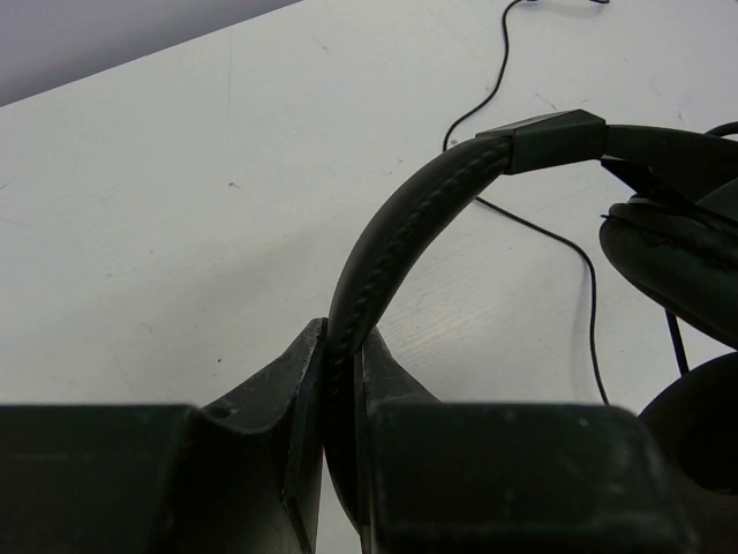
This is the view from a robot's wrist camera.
> From this vantage point, how far off is point (465,275)? (Unit: centimetres) Number only.
38.4
> What's the camera's distance to the padded headband at (392,242)? (Unit: centimetres) Number only.
10.9
> Give me the depth of point (512,388). (Unit: centimetres) Number only.
35.7
